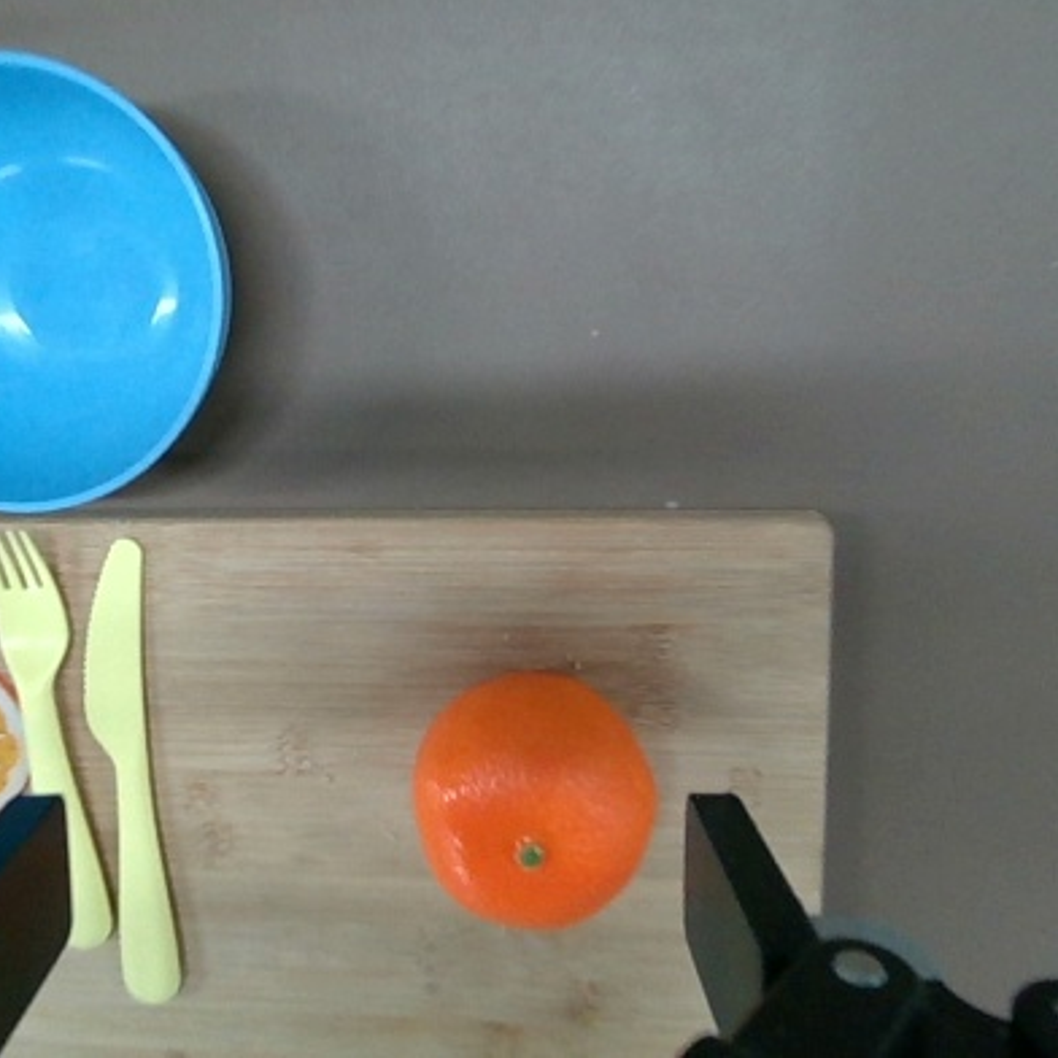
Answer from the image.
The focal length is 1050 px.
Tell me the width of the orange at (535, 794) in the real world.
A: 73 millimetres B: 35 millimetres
A
